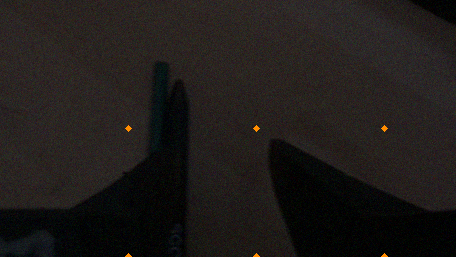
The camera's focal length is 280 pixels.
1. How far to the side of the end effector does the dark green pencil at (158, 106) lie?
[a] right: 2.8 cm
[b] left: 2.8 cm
b
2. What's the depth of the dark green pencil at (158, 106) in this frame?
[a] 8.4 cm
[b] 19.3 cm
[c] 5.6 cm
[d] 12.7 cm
d
